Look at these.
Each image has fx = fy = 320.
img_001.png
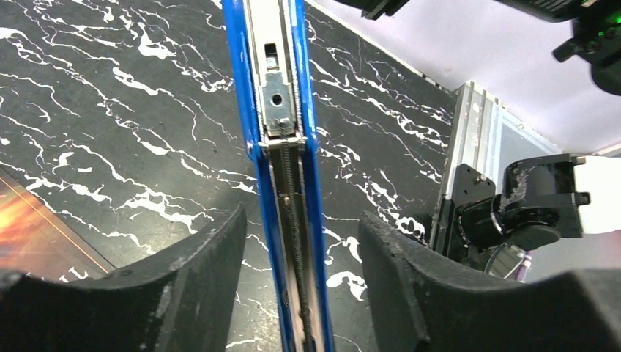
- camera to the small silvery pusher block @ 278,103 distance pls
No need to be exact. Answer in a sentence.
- Its depth is about 116 mm.
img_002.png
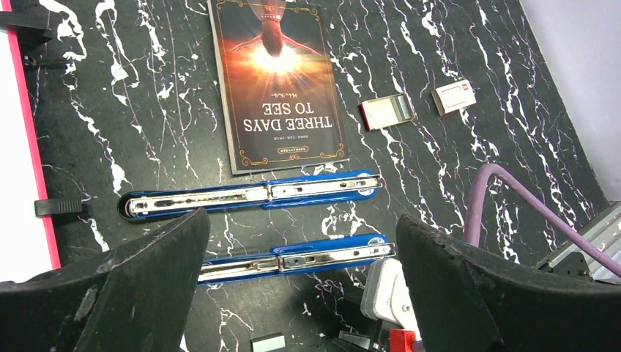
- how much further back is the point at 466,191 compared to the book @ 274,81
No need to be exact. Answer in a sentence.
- It's 93 mm deeper.
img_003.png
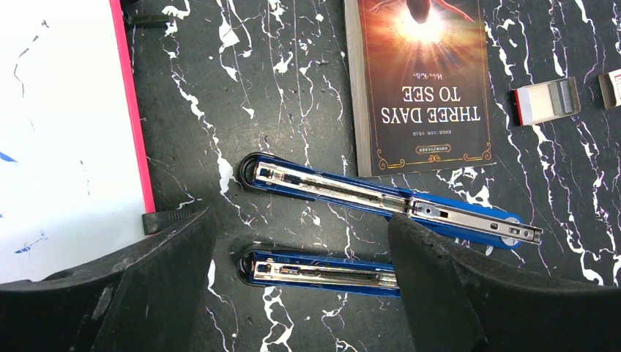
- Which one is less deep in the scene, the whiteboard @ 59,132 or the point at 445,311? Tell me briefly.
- The point at 445,311, it seems.
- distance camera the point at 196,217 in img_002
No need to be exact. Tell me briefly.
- 135 mm from the camera.
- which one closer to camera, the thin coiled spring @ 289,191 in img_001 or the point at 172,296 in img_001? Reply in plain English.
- The point at 172,296 in img_001, by the look of it.
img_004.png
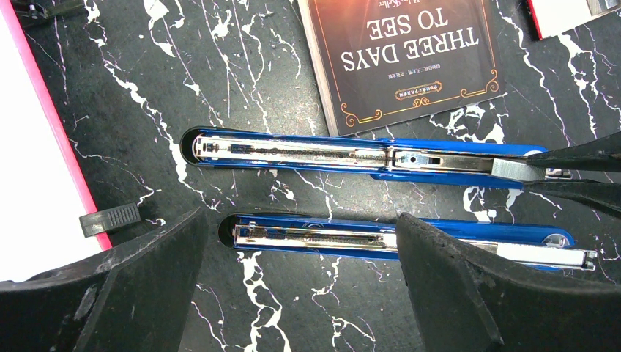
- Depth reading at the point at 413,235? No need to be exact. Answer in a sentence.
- It's 125 mm away.
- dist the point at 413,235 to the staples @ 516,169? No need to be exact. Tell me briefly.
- Looks like 143 mm.
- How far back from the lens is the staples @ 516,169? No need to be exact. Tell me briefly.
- Approximately 218 mm.
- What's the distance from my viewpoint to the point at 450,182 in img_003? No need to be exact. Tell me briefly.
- About 303 mm.
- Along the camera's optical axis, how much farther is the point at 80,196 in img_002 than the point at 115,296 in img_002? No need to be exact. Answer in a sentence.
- It's 221 mm deeper.
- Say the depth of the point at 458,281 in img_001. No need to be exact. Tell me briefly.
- Roughly 66 mm.
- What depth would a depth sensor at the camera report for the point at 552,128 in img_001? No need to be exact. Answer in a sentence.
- I'd say 587 mm.
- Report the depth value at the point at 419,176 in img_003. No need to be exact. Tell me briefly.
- Around 294 mm.
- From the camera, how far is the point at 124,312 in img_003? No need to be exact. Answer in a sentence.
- The depth is 75 mm.
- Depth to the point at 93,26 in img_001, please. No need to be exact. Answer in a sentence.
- It's roughly 352 mm from the lens.
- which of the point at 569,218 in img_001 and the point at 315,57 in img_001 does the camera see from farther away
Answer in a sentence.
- The point at 315,57 in img_001 is more distant.
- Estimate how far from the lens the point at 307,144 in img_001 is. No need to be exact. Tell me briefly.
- Close to 119 mm.
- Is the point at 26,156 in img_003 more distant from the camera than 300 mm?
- no
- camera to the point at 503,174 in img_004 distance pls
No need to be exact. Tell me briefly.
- Estimated at 219 mm.
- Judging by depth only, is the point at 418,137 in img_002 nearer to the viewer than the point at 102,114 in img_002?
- no
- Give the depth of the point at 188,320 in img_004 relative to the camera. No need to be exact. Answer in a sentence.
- It's 240 mm away.
